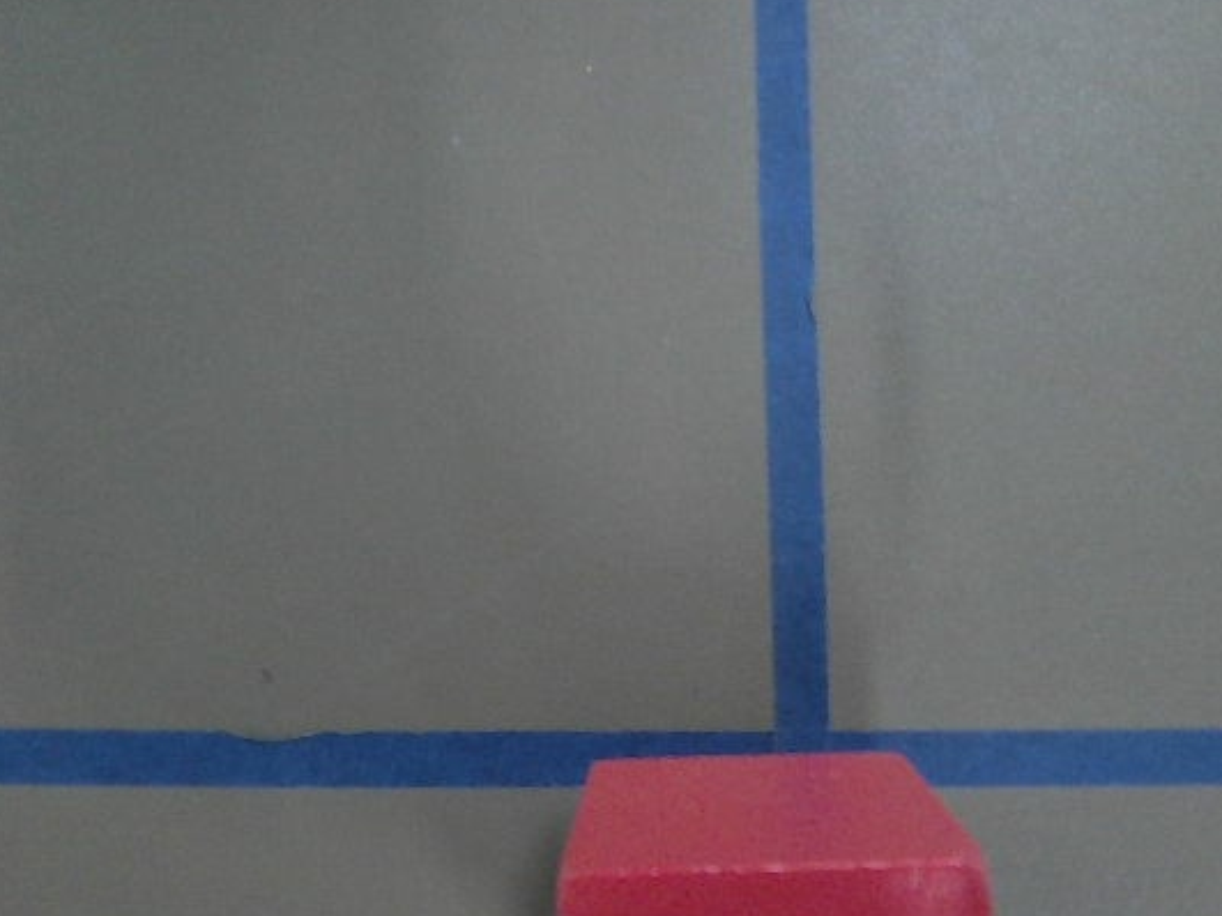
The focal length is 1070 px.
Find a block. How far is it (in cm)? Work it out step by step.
Pixel: (774, 882)
Opposite edges: (560, 883), (988, 883)
Apparent size = 988 − 560 = 428 px
True size ≈ 5.1 cm
Depth = focal length × true size / apparent size = 1070 × 5.1 / 428 = 12.8 cm
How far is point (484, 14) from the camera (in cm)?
20.6
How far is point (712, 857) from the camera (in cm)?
12.8
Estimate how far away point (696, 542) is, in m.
0.198
